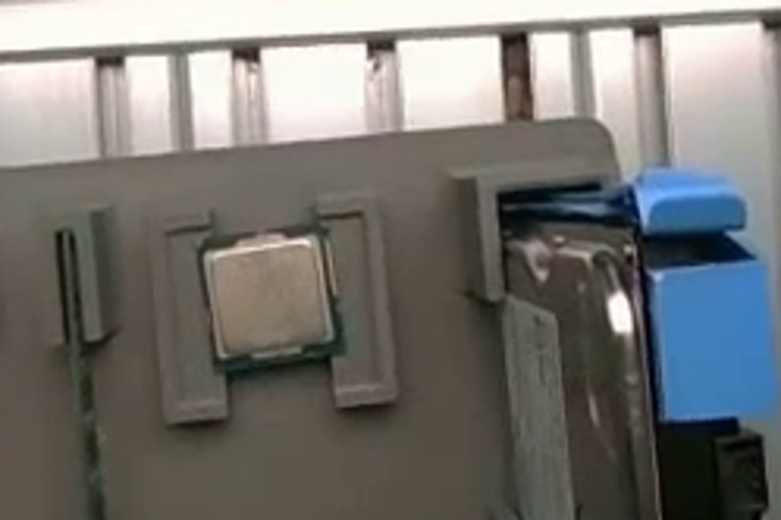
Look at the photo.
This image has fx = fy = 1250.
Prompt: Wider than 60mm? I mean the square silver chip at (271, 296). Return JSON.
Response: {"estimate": false}

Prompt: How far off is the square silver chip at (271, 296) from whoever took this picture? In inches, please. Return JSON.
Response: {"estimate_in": 13.5}

